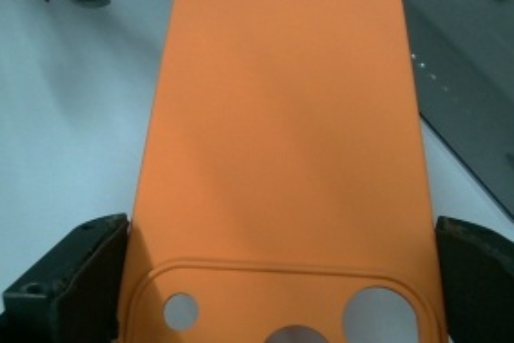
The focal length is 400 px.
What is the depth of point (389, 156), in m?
0.09
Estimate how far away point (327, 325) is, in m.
0.07
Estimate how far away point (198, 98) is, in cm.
9.4
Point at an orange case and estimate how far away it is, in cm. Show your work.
Pixel: (284, 211)
Edges: (135, 206), (429, 206)
Size in pixels = 429 - 135 = 294 px
True size ≈ 6.3 cm
Distance from the camera = focal length × true size / size in pixels = 400 × 6.3 / 294 = 8.6 cm
